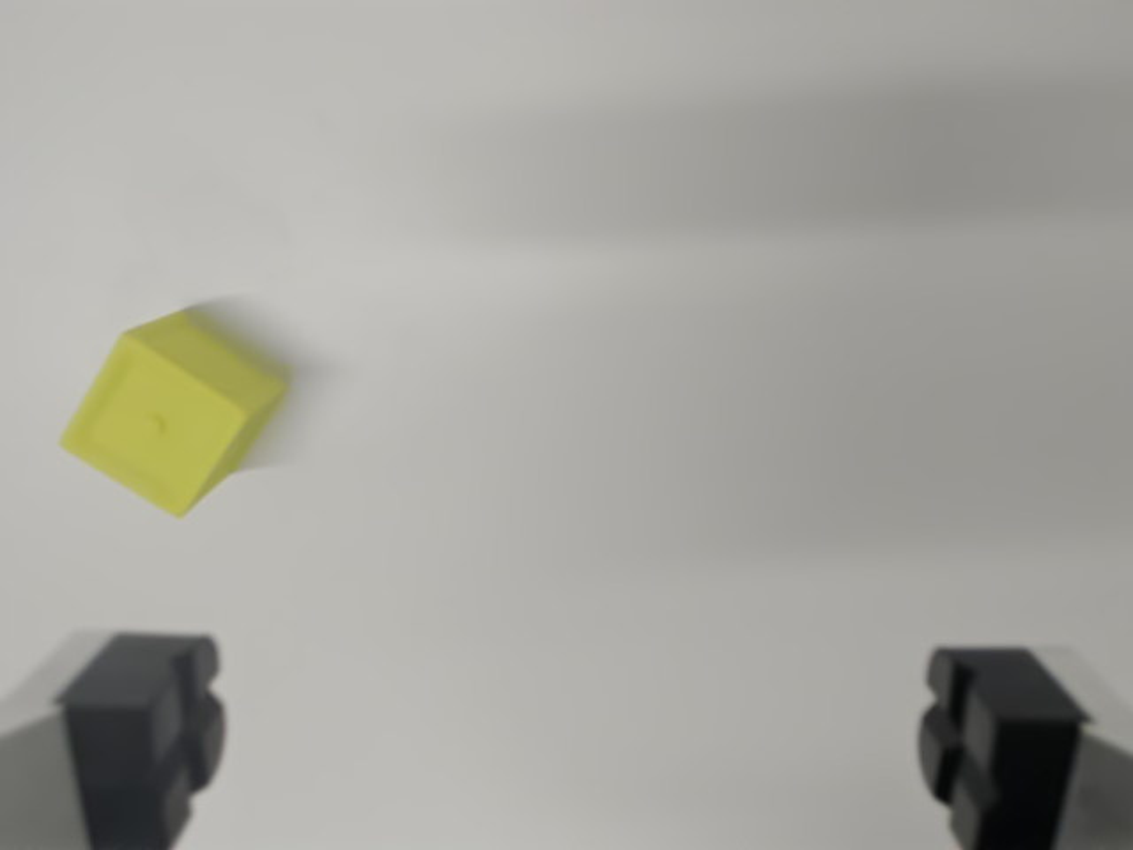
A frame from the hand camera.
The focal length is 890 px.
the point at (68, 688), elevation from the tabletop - 12.1 inches.
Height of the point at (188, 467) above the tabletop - 2.1 inches.
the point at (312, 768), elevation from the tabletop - 0.0 inches.
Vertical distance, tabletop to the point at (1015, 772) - 12.2 inches.
